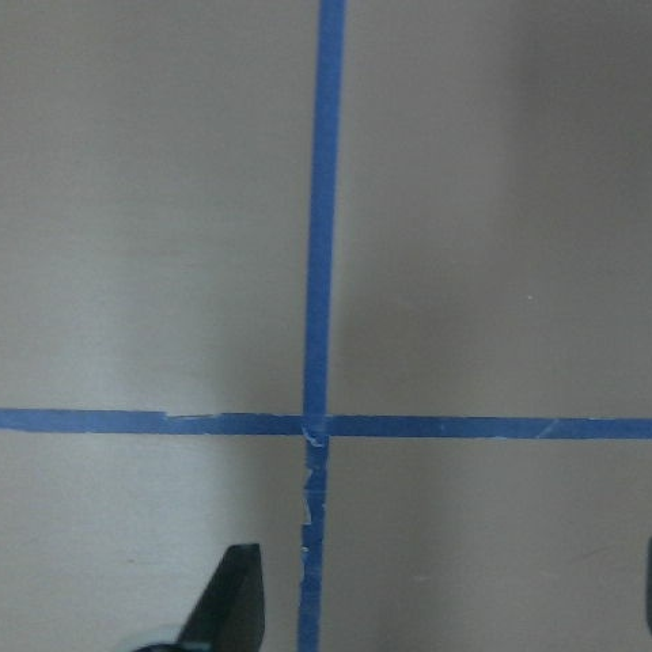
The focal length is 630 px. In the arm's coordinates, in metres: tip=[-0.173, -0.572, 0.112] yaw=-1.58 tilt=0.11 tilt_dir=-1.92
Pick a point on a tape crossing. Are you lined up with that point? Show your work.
Tape crossing: at (315, 424)
Going straight down, the gripper lands at: (404, 419)
Error right in the picture ≈ -0.039 m
Error up in the picture ≈ 0.000 m
Picture right, in the arm's axes = (cos(yaw), sin(yaw)) = (cos(-1.58), sin(-1.58)) = (-0.009, -1.000)
Picture up, in the arm's axes = (-sin(yaw), cos(yaw)) = (1.000, -0.009)
Move = error right × picture right + error up × picture up = -0.039 × (-0.009, -1.000) + 0.000 × (1.000, -0.009) = (0.000, 0.039) m
Target = tip + move = (-0.173, -0.572) + (0.000, 0.039) = (-0.173, -0.533) m
Distance to move = √(0.000² + 0.039²) = 0.039 m
Lined up (within 0.02 m)? 0.039 ≥ 0.02, so no
